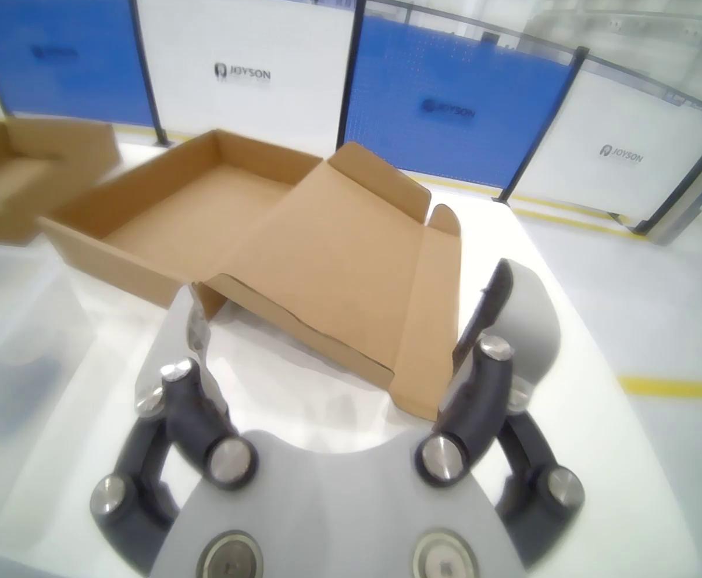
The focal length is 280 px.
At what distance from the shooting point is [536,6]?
59.24 inches

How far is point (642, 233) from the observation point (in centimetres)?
268.7

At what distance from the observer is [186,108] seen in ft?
6.546

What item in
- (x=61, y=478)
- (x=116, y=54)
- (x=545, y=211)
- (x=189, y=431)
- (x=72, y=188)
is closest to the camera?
(x=189, y=431)

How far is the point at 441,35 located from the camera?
1633 mm

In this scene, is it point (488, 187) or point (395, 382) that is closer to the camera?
point (395, 382)

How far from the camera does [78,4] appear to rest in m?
1.470

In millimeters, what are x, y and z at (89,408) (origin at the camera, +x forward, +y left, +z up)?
(226, 225, -103)

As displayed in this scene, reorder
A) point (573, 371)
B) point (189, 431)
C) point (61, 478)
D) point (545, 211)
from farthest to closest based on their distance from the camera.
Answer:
1. point (545, 211)
2. point (573, 371)
3. point (61, 478)
4. point (189, 431)

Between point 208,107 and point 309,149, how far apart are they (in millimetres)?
823

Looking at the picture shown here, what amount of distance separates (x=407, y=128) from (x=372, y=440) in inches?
91.32

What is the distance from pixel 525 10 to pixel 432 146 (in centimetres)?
98.7

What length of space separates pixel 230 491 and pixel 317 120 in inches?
94.84

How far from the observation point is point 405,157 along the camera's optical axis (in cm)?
225.1

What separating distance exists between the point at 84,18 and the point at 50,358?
282.8cm

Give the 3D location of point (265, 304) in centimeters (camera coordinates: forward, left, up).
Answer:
(24.2, 7.6, -1.3)

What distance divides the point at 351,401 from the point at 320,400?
2.9 centimetres

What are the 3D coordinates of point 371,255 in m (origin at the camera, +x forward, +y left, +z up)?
(0.362, -0.024, 0.042)

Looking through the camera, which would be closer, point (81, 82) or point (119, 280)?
point (119, 280)

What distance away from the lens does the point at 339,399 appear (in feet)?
0.891

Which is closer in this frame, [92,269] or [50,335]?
[50,335]

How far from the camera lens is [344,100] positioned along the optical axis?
1.940 metres

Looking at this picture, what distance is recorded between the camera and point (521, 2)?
4.898ft
